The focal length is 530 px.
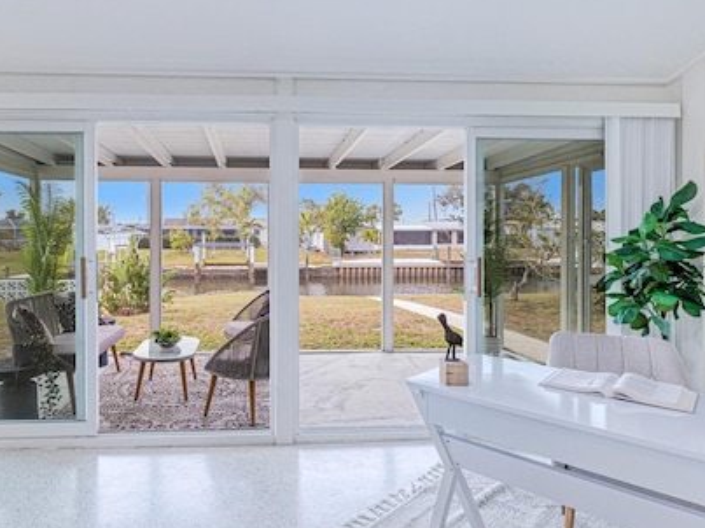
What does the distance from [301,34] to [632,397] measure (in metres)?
2.43

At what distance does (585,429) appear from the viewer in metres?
1.54

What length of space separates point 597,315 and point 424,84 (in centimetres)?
188

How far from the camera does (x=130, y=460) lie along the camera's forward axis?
306 centimetres

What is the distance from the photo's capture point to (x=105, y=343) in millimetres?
3957

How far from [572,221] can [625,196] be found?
332mm

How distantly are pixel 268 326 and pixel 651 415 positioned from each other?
8.14 feet

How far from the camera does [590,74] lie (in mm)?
3476

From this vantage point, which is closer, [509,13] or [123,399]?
[509,13]

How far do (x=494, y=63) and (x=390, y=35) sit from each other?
2.34 feet

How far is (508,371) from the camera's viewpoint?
84.3 inches

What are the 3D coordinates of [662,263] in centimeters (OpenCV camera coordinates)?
(169, 0, 301)

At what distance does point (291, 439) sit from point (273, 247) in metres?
1.24

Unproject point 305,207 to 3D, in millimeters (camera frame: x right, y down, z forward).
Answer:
(-556, -649, 6142)

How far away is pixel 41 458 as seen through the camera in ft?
10.0

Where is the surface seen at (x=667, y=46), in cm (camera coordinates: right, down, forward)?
(181, -125, 321)

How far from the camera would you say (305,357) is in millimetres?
6128

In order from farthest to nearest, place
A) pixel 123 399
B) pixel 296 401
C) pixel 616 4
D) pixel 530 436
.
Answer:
pixel 123 399 > pixel 296 401 > pixel 616 4 > pixel 530 436

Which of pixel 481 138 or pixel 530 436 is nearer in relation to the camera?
pixel 530 436

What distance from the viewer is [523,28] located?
3.04 m

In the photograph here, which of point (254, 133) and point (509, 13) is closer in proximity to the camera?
point (509, 13)

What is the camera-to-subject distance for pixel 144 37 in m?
2.96

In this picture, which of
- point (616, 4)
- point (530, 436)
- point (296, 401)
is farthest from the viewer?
point (296, 401)
